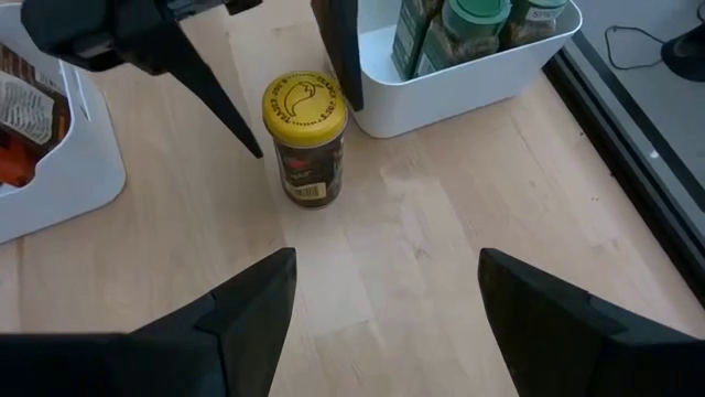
the depth at the green-jar bin at (463, 93), in cm? Roughly is fine.
=> 30cm
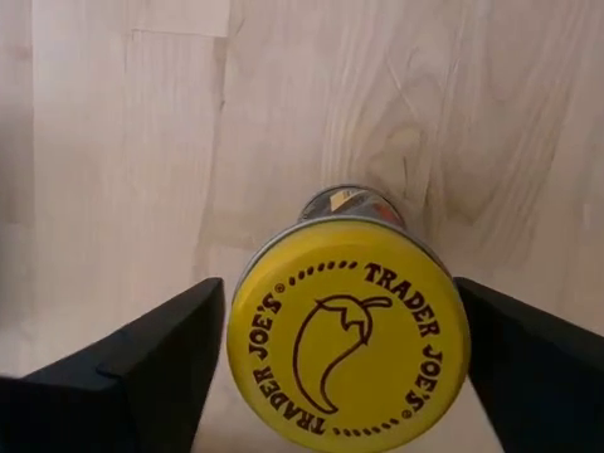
the depth at the spot at pixel (139, 322), in cm? Roughly is fine.
=> 8cm
